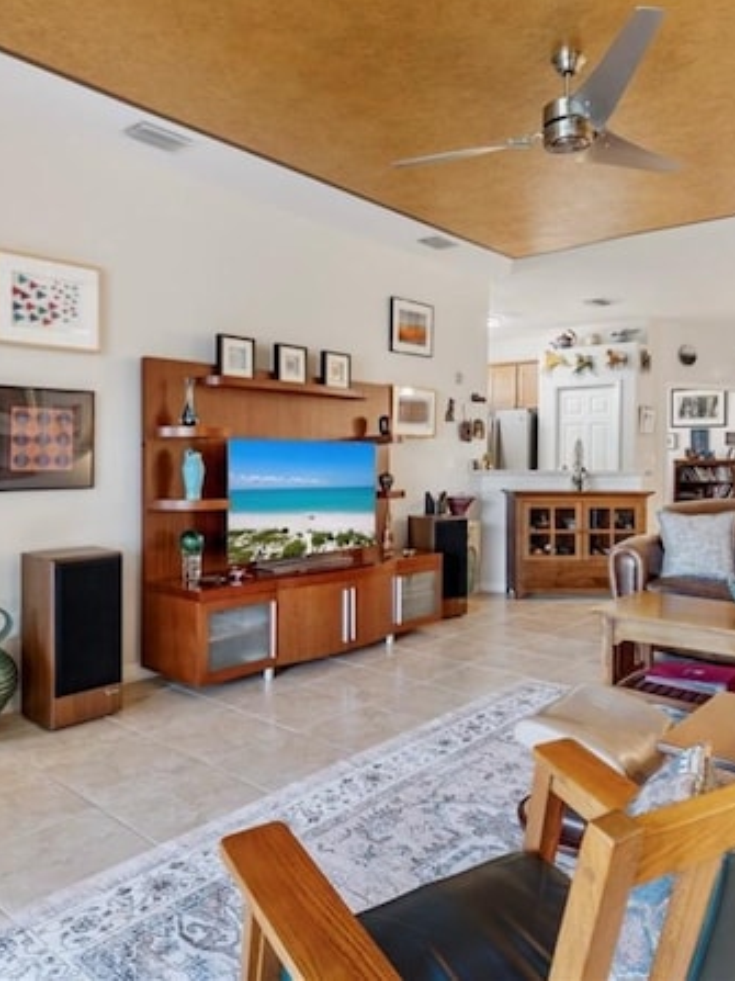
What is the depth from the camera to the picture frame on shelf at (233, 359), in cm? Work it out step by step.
Edge pixels: (234, 334), (234, 378)
Real size parallel to the image plane: about 25.5 cm
Size in the image = 378 - 334 = 44 px
Focal length: about 720 px
Distance from the camera = focal length * real size / size in the image = 720 * 25.5 / 44 = 417.3 cm
